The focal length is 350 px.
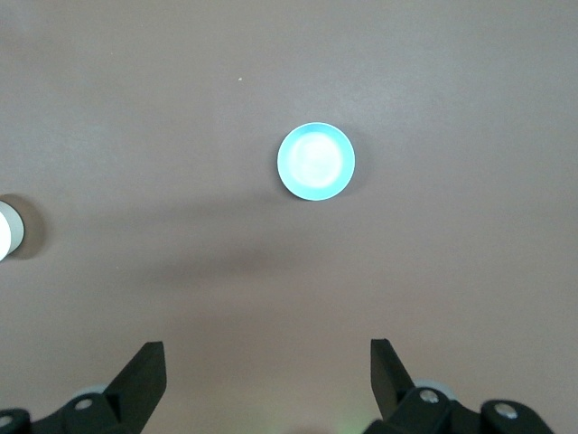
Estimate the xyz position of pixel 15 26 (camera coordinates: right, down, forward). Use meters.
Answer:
(-0.439, -0.306, 0.555)

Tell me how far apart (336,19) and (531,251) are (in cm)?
51.4

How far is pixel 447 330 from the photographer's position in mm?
637

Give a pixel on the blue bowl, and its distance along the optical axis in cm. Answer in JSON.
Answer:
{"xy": [315, 162], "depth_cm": 58.5}

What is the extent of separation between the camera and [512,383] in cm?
65.4

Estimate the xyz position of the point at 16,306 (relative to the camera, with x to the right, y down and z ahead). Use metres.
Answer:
(-0.509, 0.164, 0.641)

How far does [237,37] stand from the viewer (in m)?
0.552

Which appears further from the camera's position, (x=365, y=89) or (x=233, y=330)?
(x=233, y=330)

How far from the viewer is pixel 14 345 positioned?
65.4cm

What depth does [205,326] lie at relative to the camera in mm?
641

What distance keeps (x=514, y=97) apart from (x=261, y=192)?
44.0 cm

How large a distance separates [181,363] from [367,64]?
24.43 inches

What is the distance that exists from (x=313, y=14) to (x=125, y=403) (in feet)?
1.904

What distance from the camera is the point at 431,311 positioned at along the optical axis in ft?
2.071

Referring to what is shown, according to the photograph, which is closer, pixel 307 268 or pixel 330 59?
pixel 330 59

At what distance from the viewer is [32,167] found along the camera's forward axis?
59.6 centimetres

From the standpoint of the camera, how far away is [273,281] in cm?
62.6

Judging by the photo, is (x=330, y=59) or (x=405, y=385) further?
(x=330, y=59)
